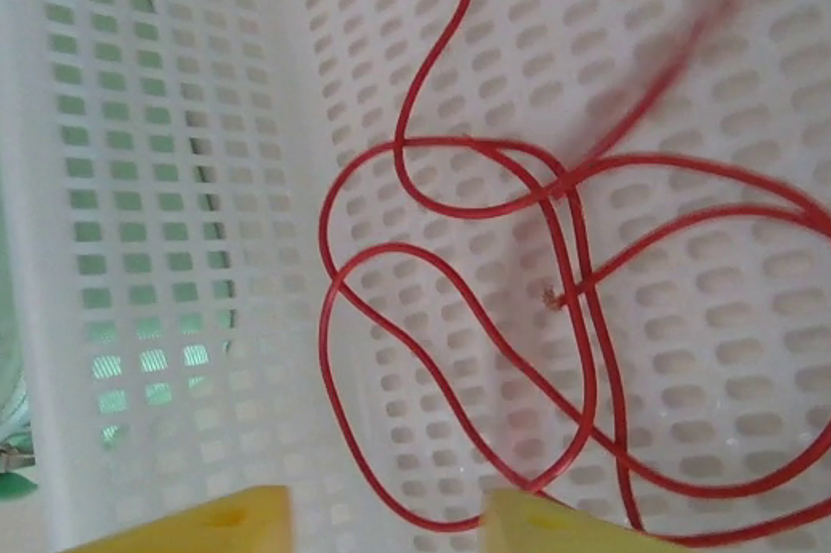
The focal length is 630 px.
does the basket at pixel (196, 63) fall within 400 mm of gripper tips
Return a boolean. true
